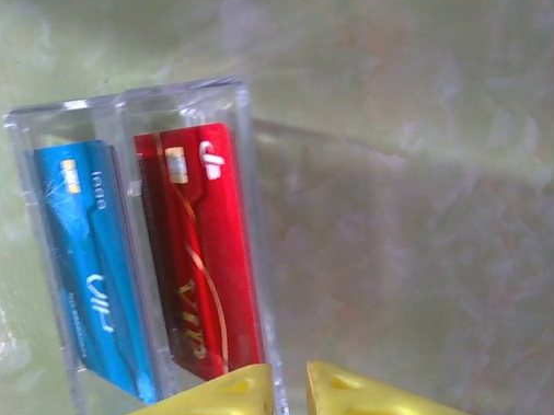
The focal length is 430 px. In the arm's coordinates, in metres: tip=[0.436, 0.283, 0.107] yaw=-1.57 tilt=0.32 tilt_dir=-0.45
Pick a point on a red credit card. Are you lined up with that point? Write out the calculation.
Red credit card: at (193, 200)
Spot straight below the gripper: (272, 322)
Error right in the image ≈ -0.021 m
Error up in the image ≈ 0.036 m
Image right, in the arm's axes = (cos(yaw), sin(yaw)) = (cos(-1.57), sin(-1.57)) = (0.001, -1.000)
Image up, in the arm's axes = (-sin(yaw), cos(yaw)) = (1.000, 0.001)
Move = error right × image right + error up × image up = -0.021 × (0.001, -1.000) + 0.036 × (1.000, 0.001) = (0.036, 0.021) m
Goal = tip + move = (0.436, 0.283) + (0.036, 0.021) = (0.472, 0.304) m
Length of the move = √(0.036² + 0.021²) = 0.042 m
Lined up (within 0.02 m)? 0.042 ≥ 0.02, so no
